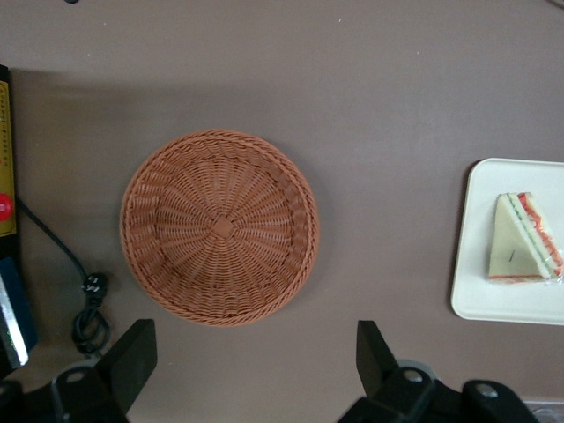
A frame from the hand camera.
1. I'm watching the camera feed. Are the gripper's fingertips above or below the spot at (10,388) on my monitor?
above
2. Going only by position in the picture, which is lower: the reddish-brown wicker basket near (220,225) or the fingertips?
the fingertips
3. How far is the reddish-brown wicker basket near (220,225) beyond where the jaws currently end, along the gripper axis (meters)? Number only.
0.379
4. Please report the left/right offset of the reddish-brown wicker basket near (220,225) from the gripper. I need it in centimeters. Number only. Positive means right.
-8.6
